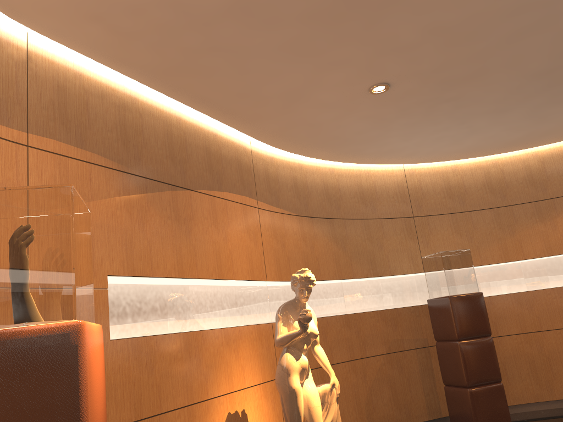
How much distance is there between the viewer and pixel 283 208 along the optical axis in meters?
5.38

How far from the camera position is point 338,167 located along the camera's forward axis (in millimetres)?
6237

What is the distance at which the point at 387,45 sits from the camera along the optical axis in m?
3.62

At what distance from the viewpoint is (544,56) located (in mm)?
4092

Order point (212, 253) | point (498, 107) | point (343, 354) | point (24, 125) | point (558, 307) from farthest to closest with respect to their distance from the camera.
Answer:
point (558, 307) > point (343, 354) > point (498, 107) > point (212, 253) > point (24, 125)

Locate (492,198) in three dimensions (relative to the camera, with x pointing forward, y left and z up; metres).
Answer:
(6.65, -2.87, 0.17)

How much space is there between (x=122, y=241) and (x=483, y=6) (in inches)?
115

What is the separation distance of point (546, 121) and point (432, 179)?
5.16 feet

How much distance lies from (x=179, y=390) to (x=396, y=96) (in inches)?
122

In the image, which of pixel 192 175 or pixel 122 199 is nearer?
pixel 122 199

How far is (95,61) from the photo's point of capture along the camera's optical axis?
342 cm

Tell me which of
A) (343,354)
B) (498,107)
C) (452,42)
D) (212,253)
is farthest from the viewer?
(343,354)

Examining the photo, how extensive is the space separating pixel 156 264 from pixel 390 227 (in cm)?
364

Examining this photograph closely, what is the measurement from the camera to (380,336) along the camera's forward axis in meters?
5.85

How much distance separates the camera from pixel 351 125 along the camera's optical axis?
5.02m

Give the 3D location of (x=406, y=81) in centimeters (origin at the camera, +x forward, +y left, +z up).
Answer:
(421, -108, 112)

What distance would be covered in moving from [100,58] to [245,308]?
2.37m

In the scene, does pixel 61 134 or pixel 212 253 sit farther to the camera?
pixel 212 253

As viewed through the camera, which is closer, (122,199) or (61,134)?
(61,134)

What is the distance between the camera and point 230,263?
4335 mm

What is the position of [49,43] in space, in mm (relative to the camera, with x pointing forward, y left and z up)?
(3151, 1501, 1082)

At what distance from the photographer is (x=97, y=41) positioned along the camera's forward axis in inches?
123

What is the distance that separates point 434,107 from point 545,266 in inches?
118
